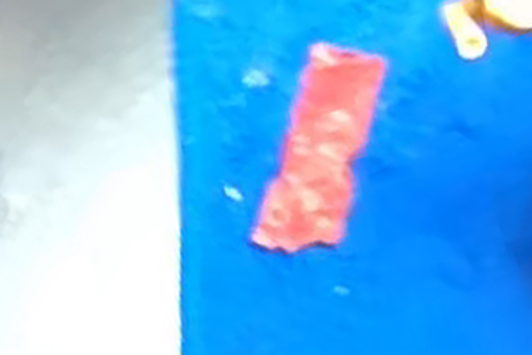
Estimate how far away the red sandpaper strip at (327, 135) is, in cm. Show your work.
Opposite edges: (355, 50), (291, 251)
Physical span ~ 5.2 cm
Span in pixels = sqrt((355 - 291)**2 + (251 - 50)**2) = 211 px
Focal length ~ 1370 px
Distance = focal length * physical span / span in pixels = 1370 * 5.2 / 211 = 33.8 cm
